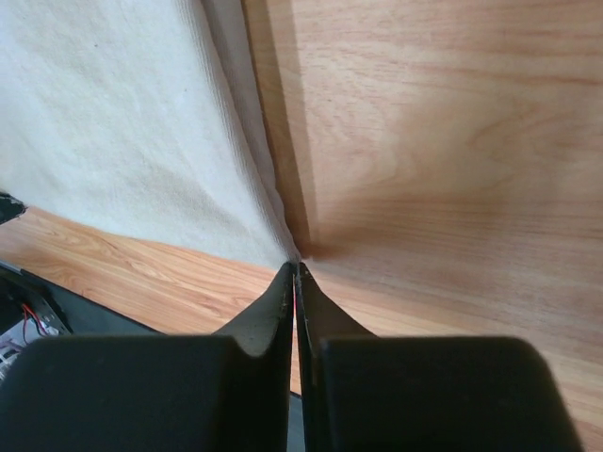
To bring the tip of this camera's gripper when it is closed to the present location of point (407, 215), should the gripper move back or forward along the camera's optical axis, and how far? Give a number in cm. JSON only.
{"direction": "back", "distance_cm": 3.3}

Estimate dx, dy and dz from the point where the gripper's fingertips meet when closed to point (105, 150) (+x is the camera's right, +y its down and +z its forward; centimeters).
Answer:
(-8.7, -5.4, 1.8)

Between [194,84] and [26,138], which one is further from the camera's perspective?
[26,138]

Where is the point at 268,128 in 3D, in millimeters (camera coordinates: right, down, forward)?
(-10, -33, 125)

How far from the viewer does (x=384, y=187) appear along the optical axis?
0.377 feet

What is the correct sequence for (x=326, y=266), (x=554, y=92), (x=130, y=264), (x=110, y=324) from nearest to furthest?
(x=554, y=92) → (x=326, y=266) → (x=130, y=264) → (x=110, y=324)

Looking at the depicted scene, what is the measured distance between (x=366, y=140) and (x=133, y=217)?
0.436 ft

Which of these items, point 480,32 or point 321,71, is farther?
point 321,71

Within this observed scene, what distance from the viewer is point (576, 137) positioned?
8.2 cm

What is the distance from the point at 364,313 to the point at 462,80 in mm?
99

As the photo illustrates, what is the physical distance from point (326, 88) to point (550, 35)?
5.4cm

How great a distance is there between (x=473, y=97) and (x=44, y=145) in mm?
207

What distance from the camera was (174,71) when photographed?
11.9 cm

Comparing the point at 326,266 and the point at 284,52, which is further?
the point at 326,266

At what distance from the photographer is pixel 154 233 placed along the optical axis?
0.612ft

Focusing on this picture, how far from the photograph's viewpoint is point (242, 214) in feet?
0.470

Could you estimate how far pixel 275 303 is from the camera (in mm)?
101

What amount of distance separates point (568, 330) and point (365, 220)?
70 millimetres

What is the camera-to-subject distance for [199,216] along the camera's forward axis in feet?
0.523

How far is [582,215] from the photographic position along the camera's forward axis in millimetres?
91

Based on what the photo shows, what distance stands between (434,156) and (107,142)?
139mm

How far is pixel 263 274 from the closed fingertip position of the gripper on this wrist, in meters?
0.030

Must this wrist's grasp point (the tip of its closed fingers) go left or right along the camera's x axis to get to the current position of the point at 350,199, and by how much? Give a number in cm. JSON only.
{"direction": "right", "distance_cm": 1.9}

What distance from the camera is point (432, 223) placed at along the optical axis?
0.114 m

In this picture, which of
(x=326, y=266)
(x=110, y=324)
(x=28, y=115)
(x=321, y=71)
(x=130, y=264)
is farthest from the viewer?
(x=110, y=324)

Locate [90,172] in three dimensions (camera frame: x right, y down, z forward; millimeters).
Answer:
(-105, -26, 183)

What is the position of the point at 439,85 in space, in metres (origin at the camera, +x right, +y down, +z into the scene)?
(0.036, -0.035, 0.091)
